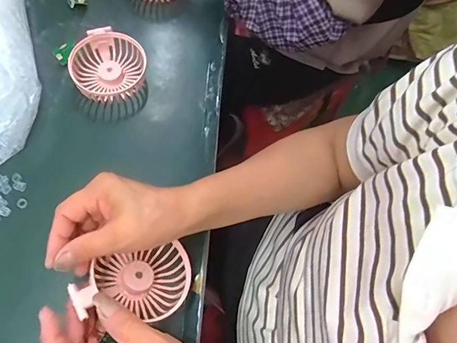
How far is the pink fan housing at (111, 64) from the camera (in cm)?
45.1
